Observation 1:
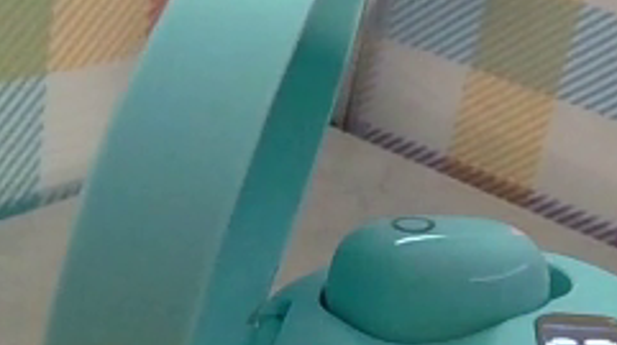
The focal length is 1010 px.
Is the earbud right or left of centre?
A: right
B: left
A: right
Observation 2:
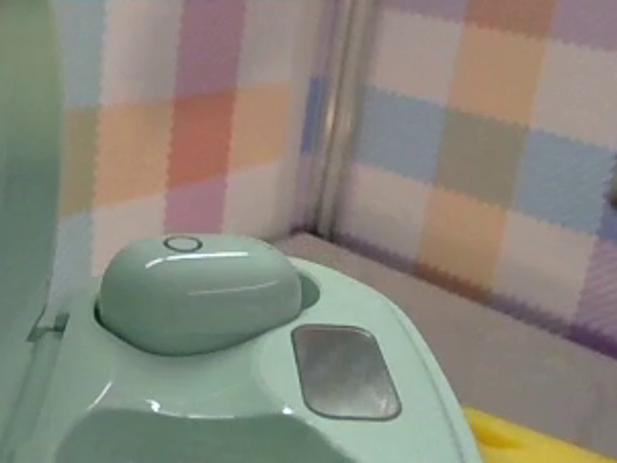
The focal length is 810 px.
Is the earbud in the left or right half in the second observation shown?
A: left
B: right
A: left
